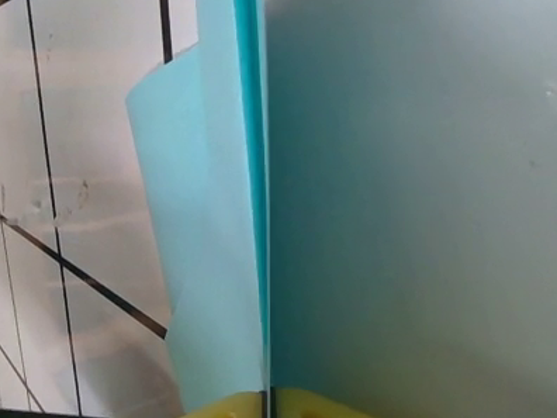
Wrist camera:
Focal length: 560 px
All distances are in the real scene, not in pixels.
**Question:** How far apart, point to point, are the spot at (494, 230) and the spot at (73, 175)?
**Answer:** 0.150 m

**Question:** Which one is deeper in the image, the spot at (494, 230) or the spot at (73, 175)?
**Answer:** The spot at (73, 175)

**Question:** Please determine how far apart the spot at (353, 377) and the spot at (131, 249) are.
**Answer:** 0.084 m

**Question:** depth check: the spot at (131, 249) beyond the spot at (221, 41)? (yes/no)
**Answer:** Yes

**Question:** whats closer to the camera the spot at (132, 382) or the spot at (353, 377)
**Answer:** The spot at (353, 377)

